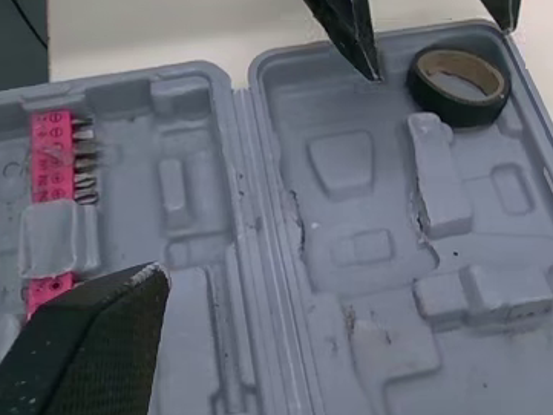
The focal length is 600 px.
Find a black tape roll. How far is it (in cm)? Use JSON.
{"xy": [460, 111], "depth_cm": 25.3}
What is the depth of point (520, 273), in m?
0.219
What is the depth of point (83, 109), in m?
0.254
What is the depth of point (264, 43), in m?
0.293
